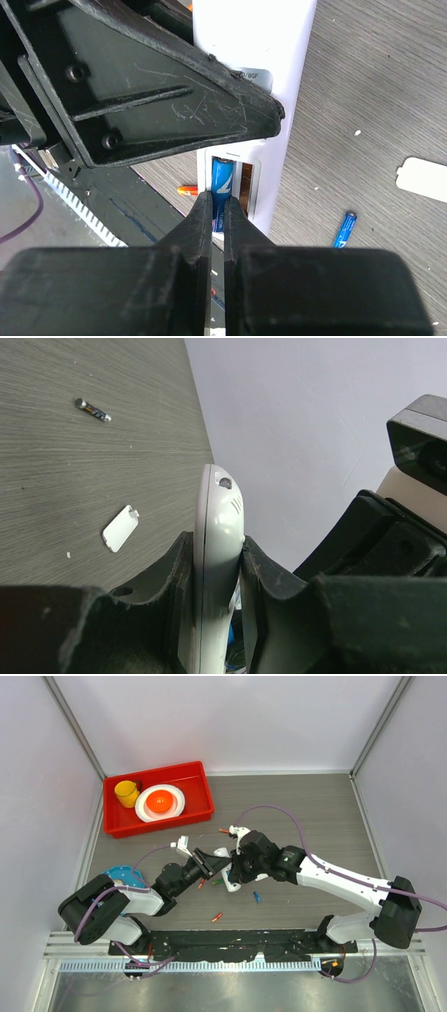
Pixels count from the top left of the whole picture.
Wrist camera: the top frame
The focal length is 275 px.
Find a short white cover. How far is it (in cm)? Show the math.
Position in the image: (421, 180)
Edges: (418, 194), (429, 160)
Size in the image = sqrt((429 - 418)**2 + (194 - 160)**2) = 36 px
Real size ~ 2.9 cm
Depth = focal length * real size / size in the image = 275 * 2.9 / 36 = 22.2 cm
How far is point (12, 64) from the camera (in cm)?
10.0
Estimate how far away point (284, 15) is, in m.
0.09
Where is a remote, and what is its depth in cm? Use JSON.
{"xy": [293, 70], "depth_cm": 10.0}
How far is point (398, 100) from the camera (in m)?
0.22
